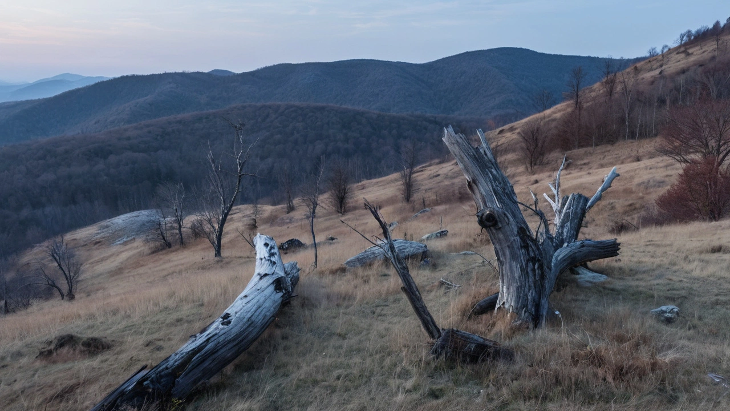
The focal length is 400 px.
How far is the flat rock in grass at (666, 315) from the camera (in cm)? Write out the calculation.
Endpoints: (650, 310), (675, 319)
Actual size ≈ 36.0 cm
Apparent size = √((675 - 650)² + (319 - 310)²) = 27 px
Distance from the camera = focal length · actual size / apparent size = 400 · 36.0 / 27 = 533.3 cm
